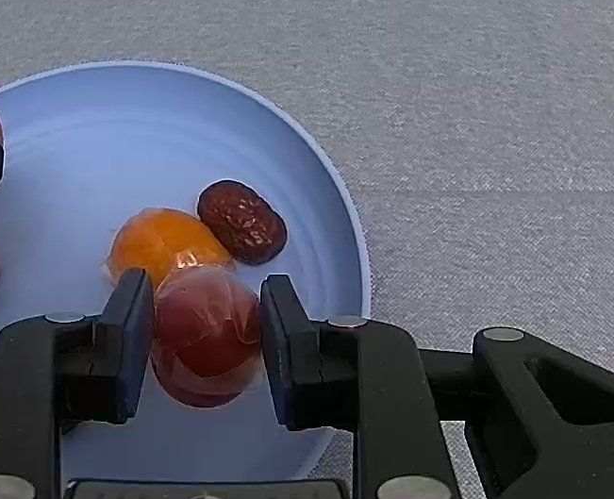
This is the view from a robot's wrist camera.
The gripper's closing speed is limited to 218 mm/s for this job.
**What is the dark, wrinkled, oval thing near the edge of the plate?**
A dried red date

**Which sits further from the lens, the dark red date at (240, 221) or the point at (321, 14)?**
point at (321, 14)

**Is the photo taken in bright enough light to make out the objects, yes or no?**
Yes

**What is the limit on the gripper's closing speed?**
218 mm/s

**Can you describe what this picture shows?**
A black gripper is around a red, round item in clear wrapping over a light blue plate that also holds an orange wrapped item and a wrinkled dried date, all on a grey cloth surface.

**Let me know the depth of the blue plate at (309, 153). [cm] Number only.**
23.2

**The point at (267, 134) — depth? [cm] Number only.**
24.4

